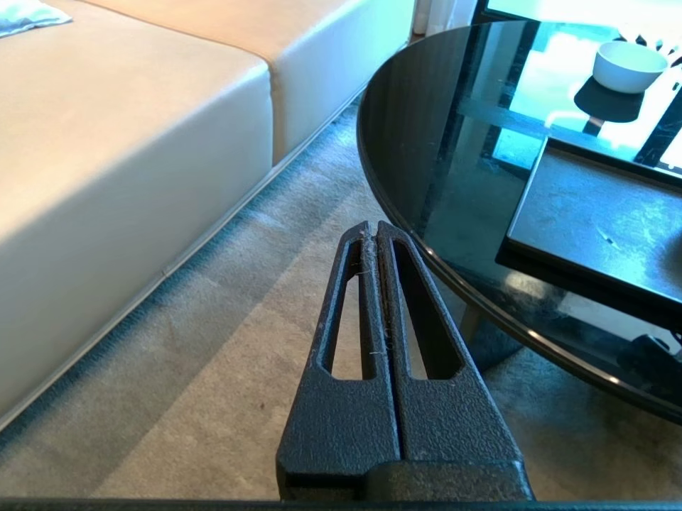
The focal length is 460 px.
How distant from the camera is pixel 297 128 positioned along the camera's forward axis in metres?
1.147

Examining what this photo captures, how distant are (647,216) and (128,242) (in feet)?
2.434

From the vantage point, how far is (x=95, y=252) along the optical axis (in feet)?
2.240

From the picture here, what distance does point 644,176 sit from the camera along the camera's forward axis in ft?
2.119

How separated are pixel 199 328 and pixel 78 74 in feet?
1.705

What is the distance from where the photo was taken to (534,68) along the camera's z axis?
884mm

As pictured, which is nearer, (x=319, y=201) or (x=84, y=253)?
(x=84, y=253)

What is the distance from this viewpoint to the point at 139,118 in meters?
0.717

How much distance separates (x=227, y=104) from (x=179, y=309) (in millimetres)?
445

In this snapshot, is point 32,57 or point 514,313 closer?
point 514,313

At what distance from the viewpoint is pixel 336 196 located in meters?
1.302

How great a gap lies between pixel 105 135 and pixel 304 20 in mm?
588

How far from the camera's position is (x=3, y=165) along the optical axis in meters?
0.611

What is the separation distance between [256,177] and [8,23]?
1.769ft

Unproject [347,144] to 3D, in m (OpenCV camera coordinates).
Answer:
(0.019, -0.343, 1.458)

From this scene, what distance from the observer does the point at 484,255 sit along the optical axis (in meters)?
0.538

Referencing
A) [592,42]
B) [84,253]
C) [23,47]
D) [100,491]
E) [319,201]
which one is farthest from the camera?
[319,201]

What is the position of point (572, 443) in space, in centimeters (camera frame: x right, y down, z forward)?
(41.7, 34.1, 84.0)

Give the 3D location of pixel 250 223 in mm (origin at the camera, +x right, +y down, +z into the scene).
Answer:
(-237, -81, 1217)

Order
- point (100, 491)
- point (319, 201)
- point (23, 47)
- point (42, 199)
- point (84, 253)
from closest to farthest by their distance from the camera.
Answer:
point (42, 199) < point (84, 253) < point (100, 491) < point (23, 47) < point (319, 201)

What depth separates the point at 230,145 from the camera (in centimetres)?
91.6

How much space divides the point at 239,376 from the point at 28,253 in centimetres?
44.7

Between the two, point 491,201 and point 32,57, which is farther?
point 32,57
